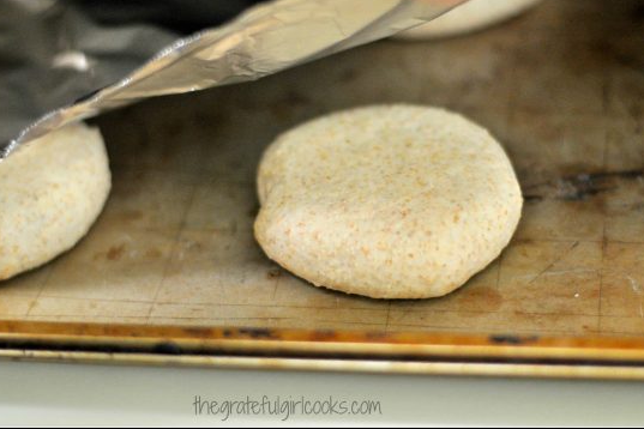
The breadth of the dough round at pixel (386, 200) is about 9.2 cm.
The estimated depth of the dough round at pixel (386, 200) from the camera is 52.4 cm.
